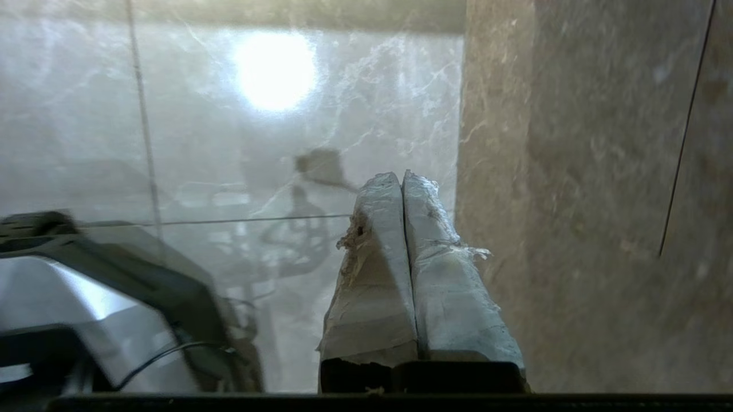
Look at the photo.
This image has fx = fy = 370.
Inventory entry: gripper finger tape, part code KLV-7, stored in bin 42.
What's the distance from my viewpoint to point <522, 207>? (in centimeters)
About 49 cm
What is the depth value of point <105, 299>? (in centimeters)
About 41 cm
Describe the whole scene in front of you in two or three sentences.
My two gripper fingers, wrapped in worn, pale tape, point forward over a glossy, marbled grey tiled surface with a bright light reflected in it. To the right is a brown, stone-like surface with a dark line running across it. At the lower left there is a blurry dark-framed object with a pale, shiny panel and a thin dark cable.
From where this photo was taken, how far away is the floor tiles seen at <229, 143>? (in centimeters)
About 56 cm
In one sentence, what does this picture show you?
It shows my tape-wrapped gripper fingers over shiny grey marbled tiles beside a brown stone-like area, with a dark-framed object at the lower left.
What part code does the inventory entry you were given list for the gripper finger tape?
The part code listed is KLV-7.
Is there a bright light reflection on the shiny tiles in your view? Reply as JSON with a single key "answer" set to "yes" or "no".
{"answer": "yes"}
